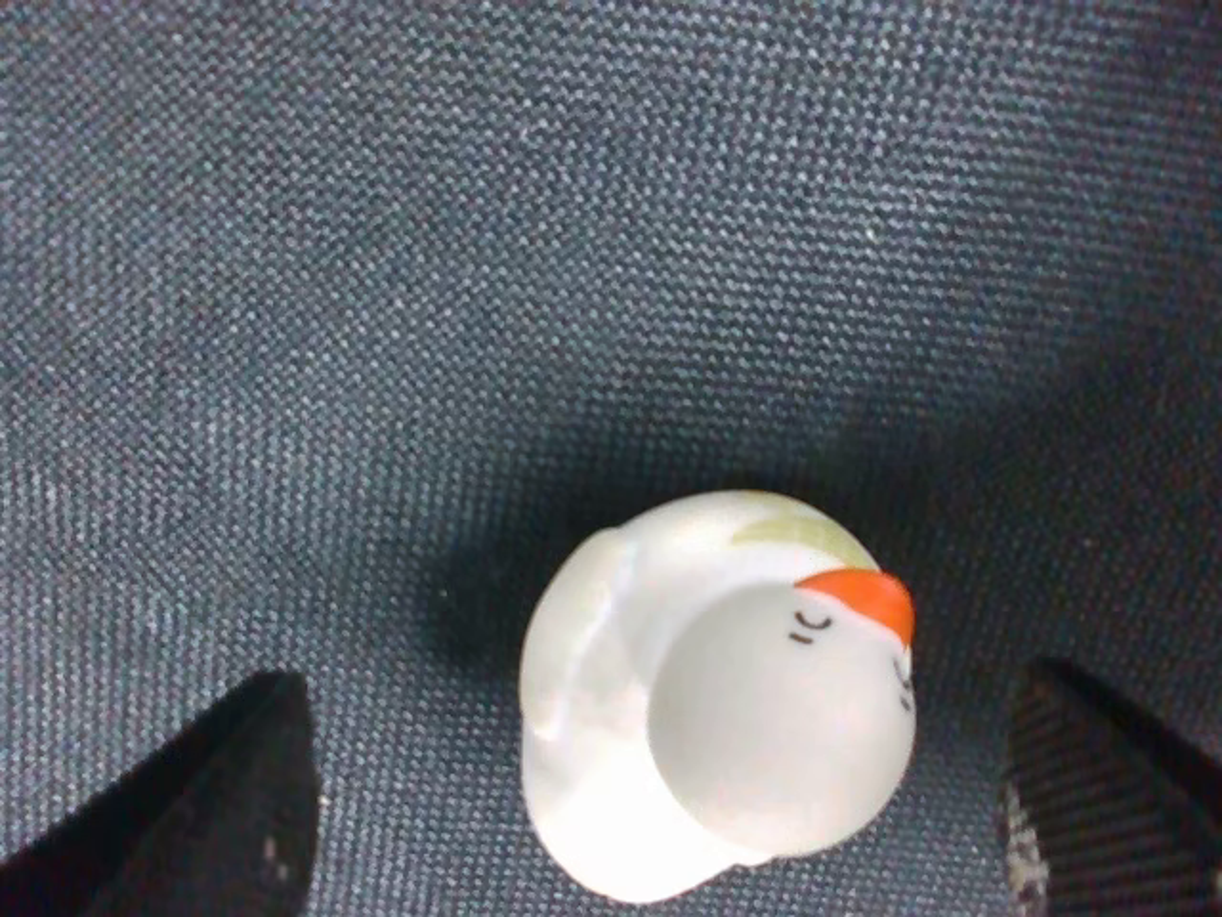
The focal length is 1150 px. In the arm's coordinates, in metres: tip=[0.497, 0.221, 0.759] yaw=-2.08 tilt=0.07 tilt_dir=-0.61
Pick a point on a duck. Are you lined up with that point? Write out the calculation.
Duck: pixel (716, 709)
Going straight down, the gripper lands at: (653, 748)
Offset right in the image ≈ 0.005 m
Offset up in the image ≈ 0.009 m
Image right, in the arm's axes = (cos(yaw), sin(yaw)) = (cos(-2.08), sin(-2.08)) = (-0.487, -0.873)
Image up, in the arm's axes = (-sin(yaw), cos(yaw)) = (0.873, -0.487)
Move = offset right · image right + offset up · image up = 0.005 · (-0.487, -0.873) + 0.009 · (0.873, -0.487) = (0.005, -0.009) m
Target = tip + move = (0.497, 0.221) + (0.005, -0.009) = (0.502, 0.212) m
Length of the move = √(0.005² + (-0.009)²) = 0.010 m
Lined up (within 0.02 m)? 0.010 < 0.02, so yes
